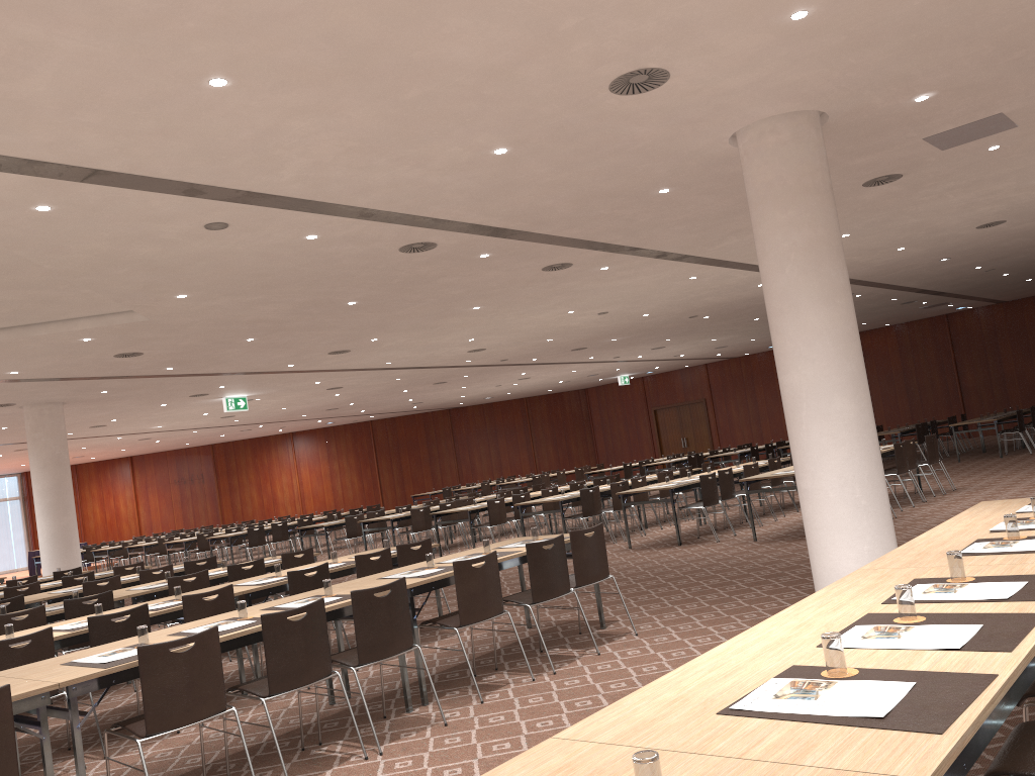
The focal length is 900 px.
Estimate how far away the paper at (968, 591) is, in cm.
331.9
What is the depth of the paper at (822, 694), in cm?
234.5
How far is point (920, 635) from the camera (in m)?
2.806
